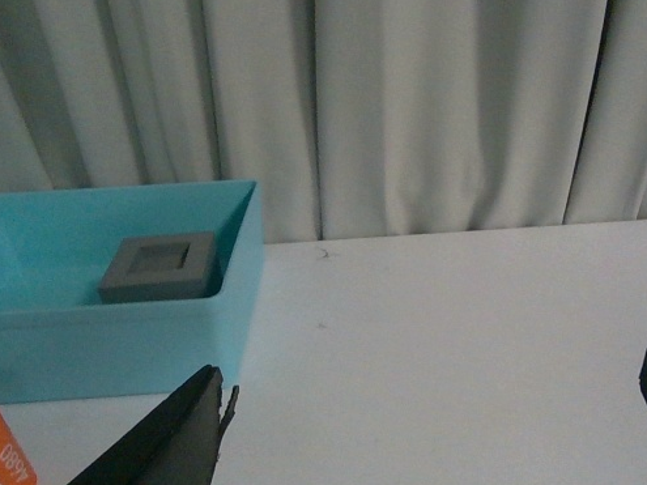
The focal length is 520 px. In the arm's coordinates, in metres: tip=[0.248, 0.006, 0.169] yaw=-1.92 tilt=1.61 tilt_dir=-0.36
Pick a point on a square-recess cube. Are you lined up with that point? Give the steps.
Square-recess cube: at (161, 268)
Going straight down, the gripper lands: below the picture
Offset right in the picture ≈ -0.202 m
Offset up in the picture ≈ 0.336 m
Picture right, in the arm's axes = (cos(yaw), sin(yaw)) = (cos(-1.92), sin(-1.92)) = (-0.342, -0.940)
Picture up, in the arm's axes = (-sin(yaw), cos(yaw)) = (0.940, -0.342)
Move = offset right × picture right + offset up × picture up = -0.202 × (-0.342, -0.940) + 0.336 × (0.940, -0.342) = (0.385, 0.075) m
Goal = tip + move = (0.248, 0.006) + (0.385, 0.075) = (0.633, 0.081) m
Distance to move = √(0.385² + 0.075²) = 0.392 m
Lined up (within 0.02 m)? 0.392 ≥ 0.02, so no
